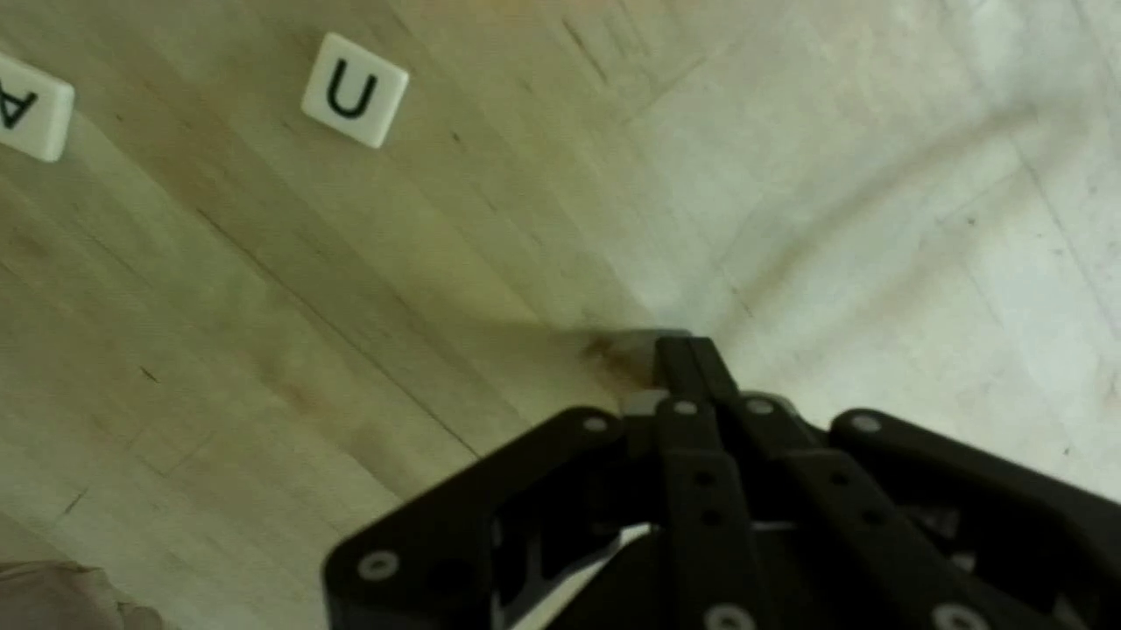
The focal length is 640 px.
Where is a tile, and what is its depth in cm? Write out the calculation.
Location: (356, 84)
Opposite edges: (334, 129), (372, 53)
Apparent size = sqrt((372 - 334)^2 + (129 - 53)^2) = 85 px
Real size ≈ 1.9 cm
Distance = focal length * real size / apparent size = 640 * 1.9 / 85 = 14.3 cm
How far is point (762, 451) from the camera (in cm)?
11.3
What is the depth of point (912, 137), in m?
0.152
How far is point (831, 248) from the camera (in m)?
0.163
